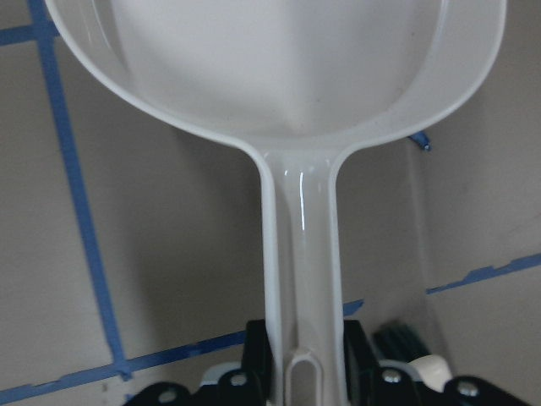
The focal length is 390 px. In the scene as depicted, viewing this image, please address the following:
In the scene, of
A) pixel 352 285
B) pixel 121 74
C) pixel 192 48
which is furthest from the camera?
pixel 352 285

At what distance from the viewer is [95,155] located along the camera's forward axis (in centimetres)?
26.9

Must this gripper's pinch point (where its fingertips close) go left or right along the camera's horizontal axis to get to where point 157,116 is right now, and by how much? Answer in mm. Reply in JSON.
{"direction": "left", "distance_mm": 55}

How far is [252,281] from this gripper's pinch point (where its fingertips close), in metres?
0.136

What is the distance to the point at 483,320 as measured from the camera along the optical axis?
32.3cm

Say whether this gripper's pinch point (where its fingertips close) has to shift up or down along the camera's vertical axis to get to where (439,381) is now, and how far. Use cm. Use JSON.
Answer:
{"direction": "down", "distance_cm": 5.8}

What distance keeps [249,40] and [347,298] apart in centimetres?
20.0

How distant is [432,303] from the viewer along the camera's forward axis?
315 millimetres

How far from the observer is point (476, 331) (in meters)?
0.323

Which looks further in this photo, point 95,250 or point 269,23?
point 95,250

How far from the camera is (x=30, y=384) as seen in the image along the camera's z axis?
0.279m

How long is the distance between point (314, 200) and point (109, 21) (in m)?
0.132

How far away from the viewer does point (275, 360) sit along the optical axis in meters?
0.138

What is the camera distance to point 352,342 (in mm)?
139

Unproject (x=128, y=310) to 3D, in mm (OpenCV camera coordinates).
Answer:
(-104, 77, 284)

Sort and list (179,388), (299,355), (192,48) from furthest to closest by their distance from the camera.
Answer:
(192,48), (299,355), (179,388)

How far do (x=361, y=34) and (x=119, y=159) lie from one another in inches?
6.93

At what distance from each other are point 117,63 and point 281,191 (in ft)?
0.337

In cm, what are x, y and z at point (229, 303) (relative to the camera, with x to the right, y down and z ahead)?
(-3.2, 7.4, 29.3)

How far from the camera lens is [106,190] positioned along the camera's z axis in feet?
0.895

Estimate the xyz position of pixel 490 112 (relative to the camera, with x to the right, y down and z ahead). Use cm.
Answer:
(16.9, -7.1, 30.4)

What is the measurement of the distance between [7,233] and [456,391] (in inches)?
11.15

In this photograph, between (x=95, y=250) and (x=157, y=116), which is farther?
(x=95, y=250)

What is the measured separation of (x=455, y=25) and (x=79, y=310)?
29.4 cm

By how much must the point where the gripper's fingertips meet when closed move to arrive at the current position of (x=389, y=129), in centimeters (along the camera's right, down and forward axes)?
(3.6, -8.9, 0.3)

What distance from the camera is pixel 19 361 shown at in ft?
0.908

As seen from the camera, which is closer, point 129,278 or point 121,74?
point 121,74
